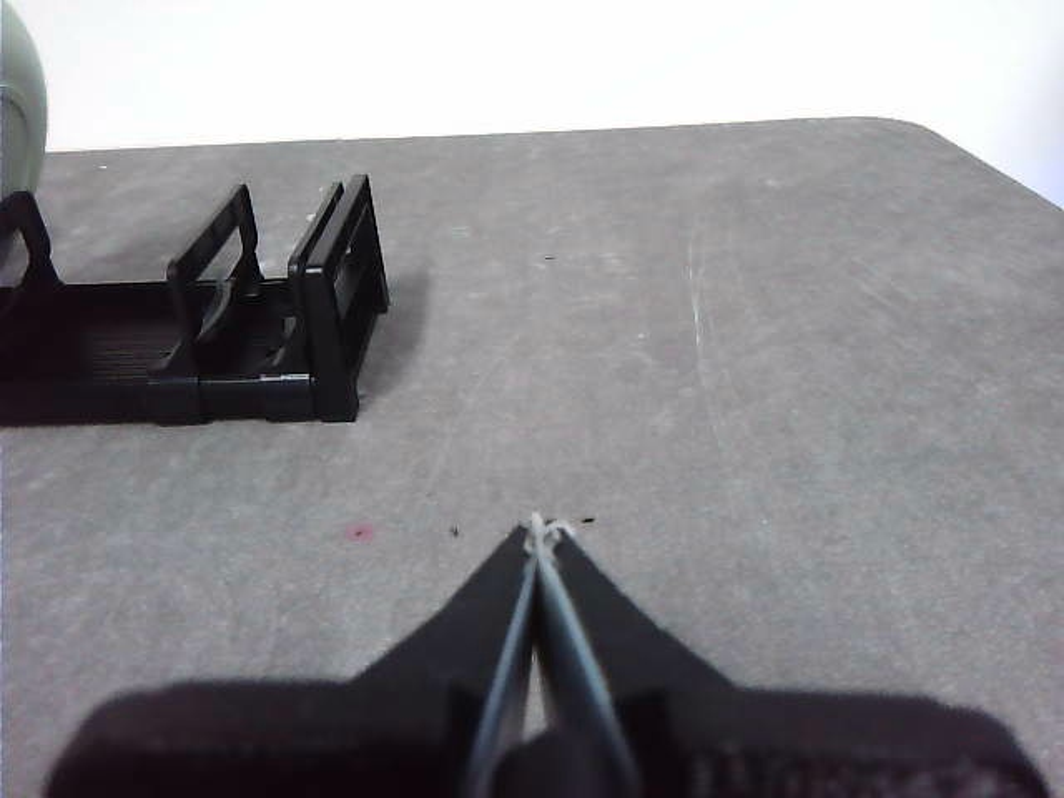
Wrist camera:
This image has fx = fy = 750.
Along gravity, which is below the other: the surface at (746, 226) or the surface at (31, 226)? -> The surface at (746, 226).
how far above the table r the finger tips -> About 11 centimetres.
